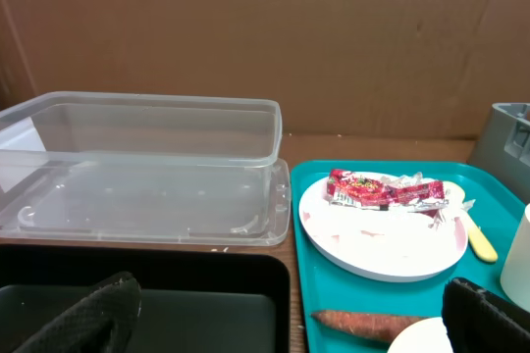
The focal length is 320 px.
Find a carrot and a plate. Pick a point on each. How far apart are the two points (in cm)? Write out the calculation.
Carrot: at (373, 327), depth ≈ 24.4 cm
Plate: at (384, 244), depth ≈ 32.2 cm
Difference across the image ≈ 5.6 cm
Depth difference = 32.2 - 24.4 = 7.8 cm
Straight-line distance = sqrt(difference across the image^2 + depth difference^2) = sqrt(5.6^2 + 7.8^2) = 9.6 cm
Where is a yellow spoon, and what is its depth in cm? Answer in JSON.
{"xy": [480, 243], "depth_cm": 35.1}
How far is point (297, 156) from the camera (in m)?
0.538
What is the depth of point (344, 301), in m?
0.287
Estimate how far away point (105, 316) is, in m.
0.079
